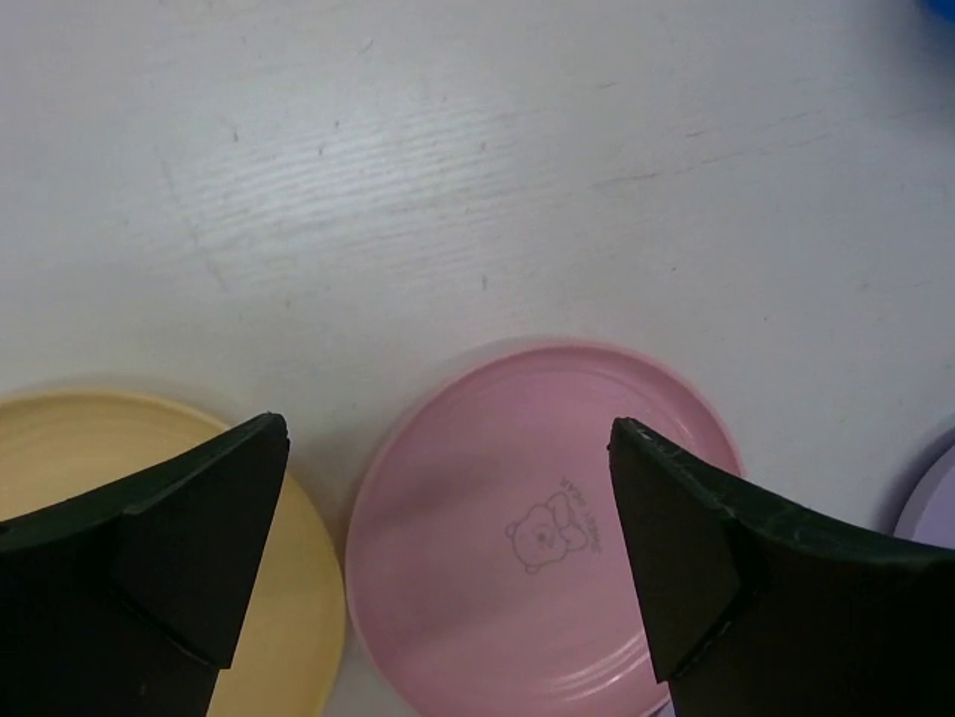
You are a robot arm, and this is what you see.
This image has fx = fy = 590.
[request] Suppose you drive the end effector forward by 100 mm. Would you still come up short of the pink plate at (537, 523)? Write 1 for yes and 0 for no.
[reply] 0
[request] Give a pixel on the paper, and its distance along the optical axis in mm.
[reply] paper not visible
